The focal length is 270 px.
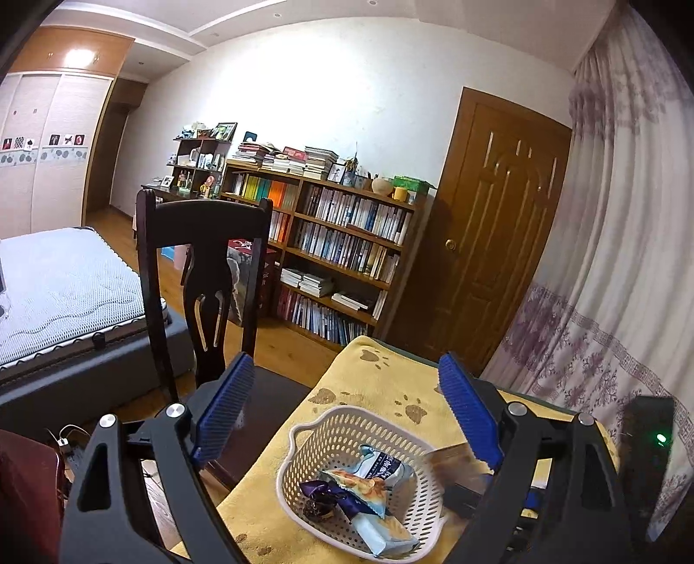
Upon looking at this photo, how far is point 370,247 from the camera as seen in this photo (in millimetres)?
1700

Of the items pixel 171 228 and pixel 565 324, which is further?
pixel 565 324

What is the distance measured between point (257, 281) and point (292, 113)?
1844mm

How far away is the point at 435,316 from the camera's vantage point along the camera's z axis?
178.3 cm

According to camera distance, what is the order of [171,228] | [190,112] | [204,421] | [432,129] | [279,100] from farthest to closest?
[190,112], [279,100], [432,129], [171,228], [204,421]

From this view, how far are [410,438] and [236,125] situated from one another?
9.182 feet

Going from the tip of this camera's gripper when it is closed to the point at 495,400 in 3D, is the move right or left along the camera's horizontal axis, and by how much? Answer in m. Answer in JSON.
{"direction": "right", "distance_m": 0.054}

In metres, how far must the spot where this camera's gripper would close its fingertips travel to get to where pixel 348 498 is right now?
0.176

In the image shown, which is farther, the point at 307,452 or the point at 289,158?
the point at 289,158

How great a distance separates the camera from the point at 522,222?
1443mm

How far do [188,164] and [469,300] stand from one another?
289.1 cm

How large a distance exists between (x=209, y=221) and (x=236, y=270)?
1.213 m

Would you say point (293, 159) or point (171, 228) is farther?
point (293, 159)

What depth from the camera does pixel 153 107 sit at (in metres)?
2.725

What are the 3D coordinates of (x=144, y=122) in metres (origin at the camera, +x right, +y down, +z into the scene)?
(-3.304, -2.677, 2.848)

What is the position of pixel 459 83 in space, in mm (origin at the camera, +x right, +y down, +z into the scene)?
(833, -1441, 1387)

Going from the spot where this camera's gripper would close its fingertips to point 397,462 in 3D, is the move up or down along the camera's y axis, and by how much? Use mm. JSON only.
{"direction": "down", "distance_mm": 159}

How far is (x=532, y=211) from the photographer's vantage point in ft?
4.580

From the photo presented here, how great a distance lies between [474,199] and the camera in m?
1.538

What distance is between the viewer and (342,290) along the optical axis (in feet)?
6.396

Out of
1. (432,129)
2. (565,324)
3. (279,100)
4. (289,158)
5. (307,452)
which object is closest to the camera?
(307,452)

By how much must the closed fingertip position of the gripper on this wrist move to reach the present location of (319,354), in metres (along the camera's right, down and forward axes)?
(-0.173, 0.446, 1.653)

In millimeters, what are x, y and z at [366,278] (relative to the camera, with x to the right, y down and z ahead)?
(143, -38, 1701)

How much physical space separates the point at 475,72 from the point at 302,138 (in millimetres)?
1476

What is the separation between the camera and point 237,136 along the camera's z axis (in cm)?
214.5

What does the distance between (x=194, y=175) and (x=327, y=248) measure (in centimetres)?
166.6

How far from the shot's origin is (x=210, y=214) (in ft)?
1.795
